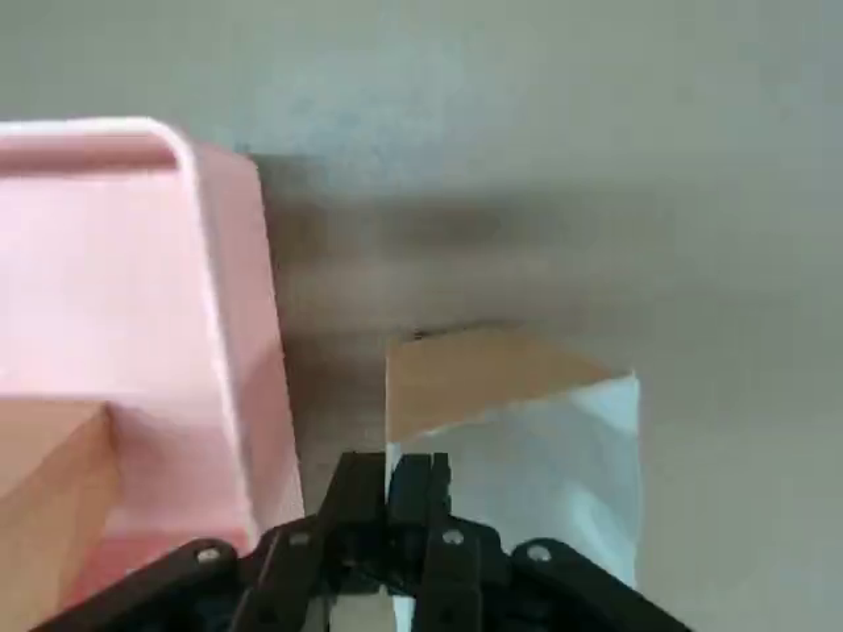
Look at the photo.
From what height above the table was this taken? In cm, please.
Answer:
26.5 centimetres
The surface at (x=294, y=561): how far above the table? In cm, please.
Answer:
18.7 centimetres
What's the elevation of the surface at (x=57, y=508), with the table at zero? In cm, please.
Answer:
6.0 centimetres
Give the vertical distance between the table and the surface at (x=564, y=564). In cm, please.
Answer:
18.6 centimetres
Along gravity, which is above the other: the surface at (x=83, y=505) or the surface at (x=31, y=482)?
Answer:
the surface at (x=31, y=482)
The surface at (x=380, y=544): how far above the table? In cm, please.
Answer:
17.2 centimetres
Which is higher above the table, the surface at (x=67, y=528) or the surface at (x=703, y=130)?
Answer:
the surface at (x=67, y=528)
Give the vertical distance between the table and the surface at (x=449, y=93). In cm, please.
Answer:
0.0 centimetres
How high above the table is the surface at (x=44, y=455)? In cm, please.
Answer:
5.7 centimetres
